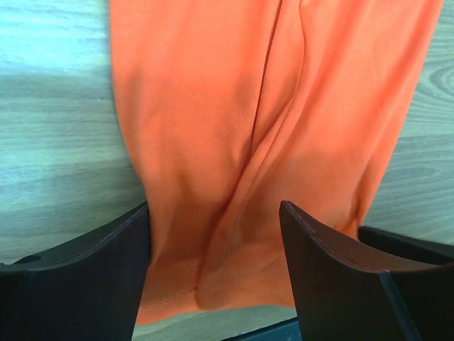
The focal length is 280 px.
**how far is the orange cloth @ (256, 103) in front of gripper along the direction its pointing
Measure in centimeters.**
Approximately 4.5 cm.

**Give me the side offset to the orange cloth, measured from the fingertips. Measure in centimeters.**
Probably 2.1 cm to the right.

